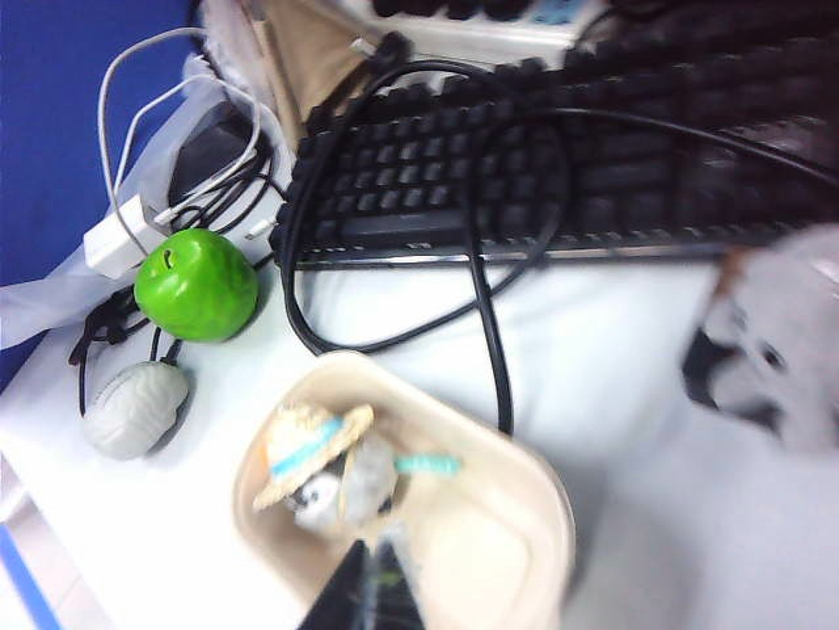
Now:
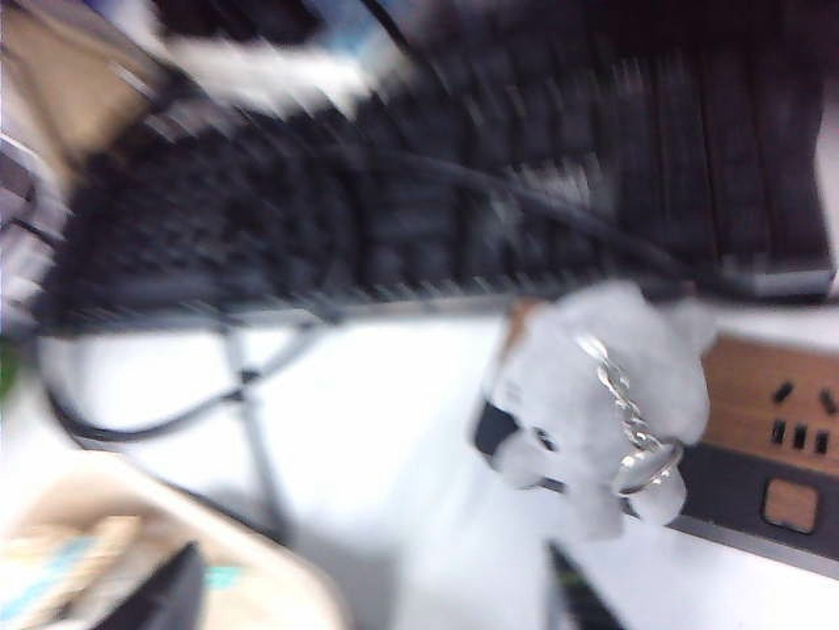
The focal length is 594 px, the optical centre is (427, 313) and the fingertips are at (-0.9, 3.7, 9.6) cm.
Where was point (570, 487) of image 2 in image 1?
[792, 406]
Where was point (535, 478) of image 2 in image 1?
[752, 400]
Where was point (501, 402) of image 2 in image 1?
[719, 330]
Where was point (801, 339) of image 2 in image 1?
out of view
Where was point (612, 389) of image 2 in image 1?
out of view
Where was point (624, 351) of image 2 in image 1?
out of view
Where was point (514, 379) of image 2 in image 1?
[742, 305]
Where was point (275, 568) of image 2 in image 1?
[503, 450]
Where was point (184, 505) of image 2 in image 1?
[423, 396]
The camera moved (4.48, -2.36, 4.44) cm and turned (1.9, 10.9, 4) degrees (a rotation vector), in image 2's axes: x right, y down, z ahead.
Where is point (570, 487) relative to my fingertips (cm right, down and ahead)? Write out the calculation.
Match in image 1: (792, 406)
Lens distortion: small
With the camera's turn undone = (792, 406) rotated by (-1.9, -10.9, -4) degrees = (658, 397)
Shift in y = 397 − 487 = -90 px
Pixels from centre = 397 − 313 = 84 px
Depth = (focal length × move down − pixels from centre × move ahead) ÷ shift = (594 × (-2.36) − 84 × 4.44) ÷ (-90) = (-1401.84 − 372.96) ÷ (-90) = -1774.8 ÷ (-90) = 19.7 cm
Right of the camera = (x − centre x) × depth ÷ focal length = (570 − 427) × 19.7 ÷ 594 = 4.7 cm
Down from the camera = (y − centre y) × depth ÷ focal length = (487 − 313) × 19.7 ÷ 594 = 5.8 cm
From the fingertips = (right, down, depth) − fingertips = (4.7, 5.8, 19.7) − (-0.9, 3.7, 9.6) = (5.6, 2.1, 10.1) cm
Is that point where the fingertips would close? no
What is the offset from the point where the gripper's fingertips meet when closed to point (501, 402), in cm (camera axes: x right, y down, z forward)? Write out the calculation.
Match in image 1: (719, 330)
Lens distortion: small
With the camera's turn undone = (719, 330) rotated by (-1.9, -10.9, -4) degrees = (591, 333)
Shift in x = 591 − 501 = 90 px
Pixels from centre = 591 − 427 = 164 px
Depth = (focal length × move right − pixels from centre × move ahead) ÷ shift = (594 × 4.48 − 164 × 4.44) ÷ 90 = (2661.12 − 728.16) ÷ 90 = 1932.96 ÷ 90 = 21.5 cm
Right of the camera = (x − centre x) × depth ÷ focal length = (501 − 427) × 21.5 ÷ 594 = 2.7 cm
Down from the camera = (y − centre y) × depth ÷ focal length = (402 − 313) × 21.5 ÷ 594 = 3.2 cm
From the fingertips = (right, down, depth) − fingertips = (2.7, 3.2, 21.5) − (-0.9, 3.7, 9.6) = (3.6, -0.5, 11.9) cm
Is that point where the fingertips would close? no
